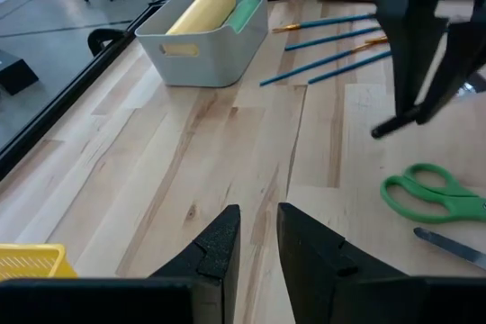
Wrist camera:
[INFO] end effector approach distance the scissors seen at (469, 207): 93 millimetres.
[INFO] required lateral move for the scissors seen at (469, 207): Right.
